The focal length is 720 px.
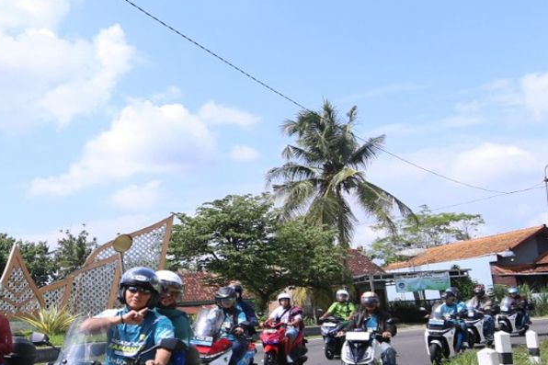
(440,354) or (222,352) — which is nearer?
(222,352)

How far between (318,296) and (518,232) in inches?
758

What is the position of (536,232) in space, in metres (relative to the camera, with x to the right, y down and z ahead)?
(16.39, 3.21, 46.73)

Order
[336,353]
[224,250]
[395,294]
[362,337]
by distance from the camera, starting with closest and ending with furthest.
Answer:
1. [362,337]
2. [336,353]
3. [224,250]
4. [395,294]

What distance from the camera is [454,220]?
59316 mm

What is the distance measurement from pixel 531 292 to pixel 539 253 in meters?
7.54

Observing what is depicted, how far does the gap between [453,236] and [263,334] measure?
48.8m

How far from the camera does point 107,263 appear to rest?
79.3 ft

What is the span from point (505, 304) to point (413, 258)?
3271cm

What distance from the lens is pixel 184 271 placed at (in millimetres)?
36082

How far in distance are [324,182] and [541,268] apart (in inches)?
676

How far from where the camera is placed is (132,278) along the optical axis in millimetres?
4837

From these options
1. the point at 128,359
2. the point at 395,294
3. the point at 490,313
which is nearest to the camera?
the point at 128,359

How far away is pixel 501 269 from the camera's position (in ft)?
143

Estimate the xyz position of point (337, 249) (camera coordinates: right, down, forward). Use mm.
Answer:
(2890, 3086, 33151)

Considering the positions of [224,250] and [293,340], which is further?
[224,250]

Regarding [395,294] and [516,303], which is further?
[395,294]

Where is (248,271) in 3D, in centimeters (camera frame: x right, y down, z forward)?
(-109, 385, 3095)

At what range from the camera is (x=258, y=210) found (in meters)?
32.0

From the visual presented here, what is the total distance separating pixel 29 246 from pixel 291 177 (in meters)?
25.4

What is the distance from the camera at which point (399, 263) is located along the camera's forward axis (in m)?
50.6

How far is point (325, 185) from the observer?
3584 centimetres

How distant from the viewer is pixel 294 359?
13.1 m
